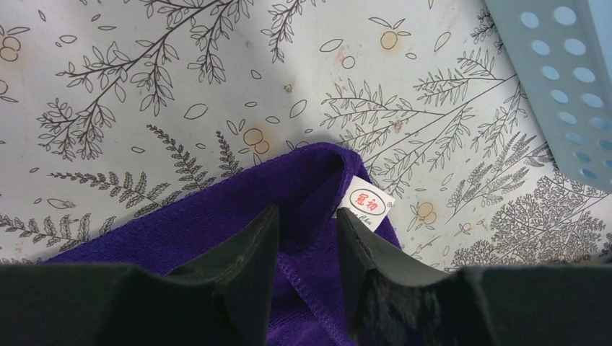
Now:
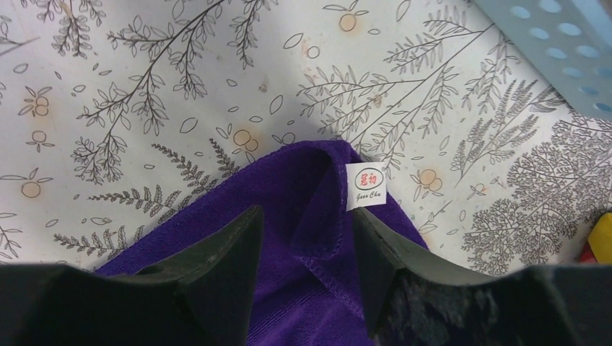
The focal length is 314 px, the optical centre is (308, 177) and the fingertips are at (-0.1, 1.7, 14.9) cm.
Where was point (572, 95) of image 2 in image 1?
[564, 157]
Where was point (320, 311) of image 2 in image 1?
[297, 333]
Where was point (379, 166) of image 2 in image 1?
[384, 191]
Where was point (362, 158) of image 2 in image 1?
[371, 180]
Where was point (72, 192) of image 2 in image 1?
[29, 163]
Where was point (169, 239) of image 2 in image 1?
[144, 237]
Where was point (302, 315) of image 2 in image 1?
[278, 335]
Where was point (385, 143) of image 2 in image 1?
[394, 170]
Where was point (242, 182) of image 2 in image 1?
[244, 184]
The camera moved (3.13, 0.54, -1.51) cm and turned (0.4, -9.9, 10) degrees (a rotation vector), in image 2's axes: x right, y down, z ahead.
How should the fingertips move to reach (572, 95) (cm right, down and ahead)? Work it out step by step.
Match in image 1: (564, 157)
Lens distortion: small
Corrected for the turn = (564, 157) rotated by (-0.4, 9.9, -10) degrees = (661, 98)
Shift in x = 661 − 572 = 89 px
Pixels from centre = 661 − 308 = 353 px
Depth = (focal length × move right − pixels from centre × move ahead) / shift = (314 × 3.13 − 353 × (-1.51)) / 89 = (982.82 − (-533.03)) / 89 = 1515.85 / 89 = 17.0 cm
Right of the camera ≈ 14.5 cm
Down from the camera ≈ -4.5 cm
From the fingertips = (right, down, depth) − fingertips = (14.5, -4.5, 17.0) − (-0.1, 1.7, 14.9) = (14.6, -6.2, 2.1) cm
Is that point where the fingertips would close? no
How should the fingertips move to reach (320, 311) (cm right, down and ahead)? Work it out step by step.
Match in image 1: (297, 333)
Lens distortion: small
Corrected for the turn = (297, 333) rotated by (-0.4, 9.9, -10) degrees = (380, 333)
Shift in x = 380 − 320 = 60 px
Pixels from centre = 380 − 308 = 72 px
Depth = (focal length × move right − pixels from centre × move ahead) / shift = (314 × 3.13 − 72 × (-1.51)) / 60 = (982.82 − (-108.72)) / 60 = 1091.54 / 60 = 18.2 cm
Right of the camera = (x − centre x) × depth / focal length = (320 − 308) × 18.2 / 314 = 0.7 cm
Down from the camera = (y − centre y) × depth / focal length = (311 − 177) × 18.2 / 314 = 7.8 cm
From the fingertips = (right, down, depth) − fingertips = (0.7, 7.8, 18.2) − (-0.1, 1.7, 14.9) = (0.8, 6.1, 3.3) cm
Is that point where the fingertips would close? no
